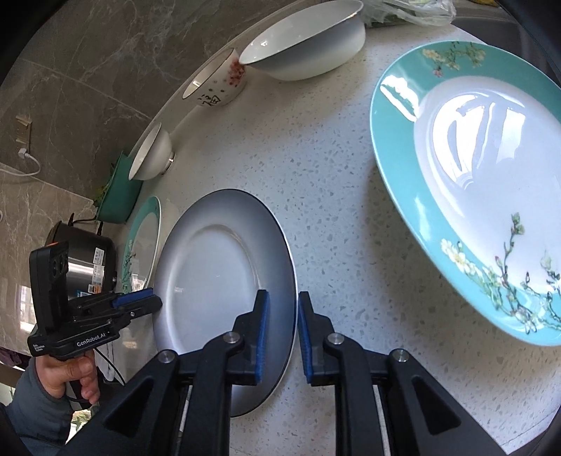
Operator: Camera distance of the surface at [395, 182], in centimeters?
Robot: About 8 cm.
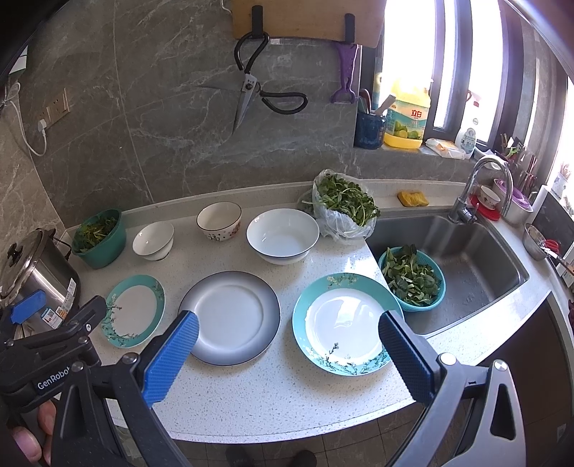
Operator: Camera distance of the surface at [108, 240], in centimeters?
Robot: About 42 cm.
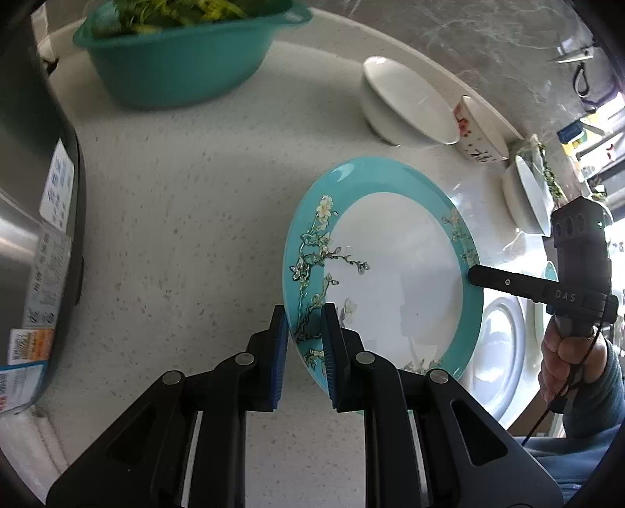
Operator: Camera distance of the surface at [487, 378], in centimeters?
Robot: About 19 cm.
